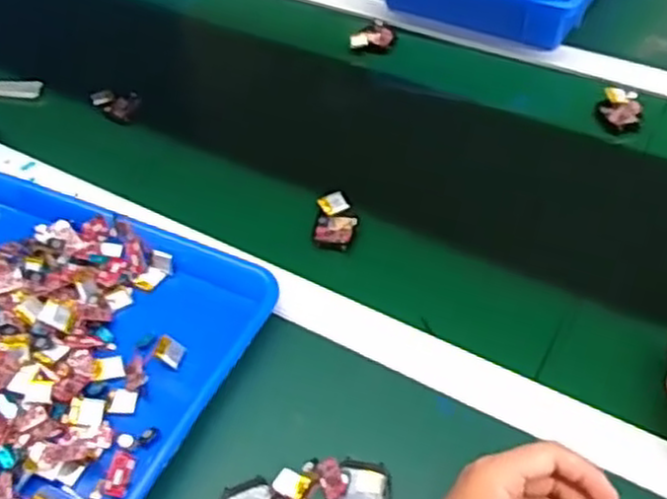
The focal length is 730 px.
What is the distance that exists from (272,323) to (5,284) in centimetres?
21.4

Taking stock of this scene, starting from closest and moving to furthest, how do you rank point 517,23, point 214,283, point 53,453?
1. point 53,453
2. point 214,283
3. point 517,23

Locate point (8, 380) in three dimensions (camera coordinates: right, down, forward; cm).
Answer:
(-23.2, 9.3, 51.7)

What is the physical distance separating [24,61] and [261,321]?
4.423ft

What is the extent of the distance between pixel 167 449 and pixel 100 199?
1.085 feet

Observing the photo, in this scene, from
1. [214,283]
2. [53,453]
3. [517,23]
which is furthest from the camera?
[517,23]

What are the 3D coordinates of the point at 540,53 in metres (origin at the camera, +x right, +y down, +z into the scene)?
(0.226, -0.215, 0.809)

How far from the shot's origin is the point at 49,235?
578 mm

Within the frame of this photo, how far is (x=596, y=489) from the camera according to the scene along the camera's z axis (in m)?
0.416

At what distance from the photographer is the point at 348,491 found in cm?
47.8

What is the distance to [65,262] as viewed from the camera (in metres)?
0.589

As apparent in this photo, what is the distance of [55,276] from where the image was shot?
0.575 m

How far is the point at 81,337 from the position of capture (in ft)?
1.824

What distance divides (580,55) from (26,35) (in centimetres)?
126.6

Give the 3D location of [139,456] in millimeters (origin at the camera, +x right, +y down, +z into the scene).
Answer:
(-133, 142, 499)

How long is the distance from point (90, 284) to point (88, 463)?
15.1 cm

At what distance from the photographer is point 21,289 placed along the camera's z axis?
0.568 m

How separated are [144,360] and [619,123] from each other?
1.630 feet

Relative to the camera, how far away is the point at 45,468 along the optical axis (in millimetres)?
492

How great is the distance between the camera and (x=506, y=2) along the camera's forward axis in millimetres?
795

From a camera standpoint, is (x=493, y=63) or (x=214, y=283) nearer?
(x=214, y=283)

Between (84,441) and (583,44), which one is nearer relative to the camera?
(84,441)
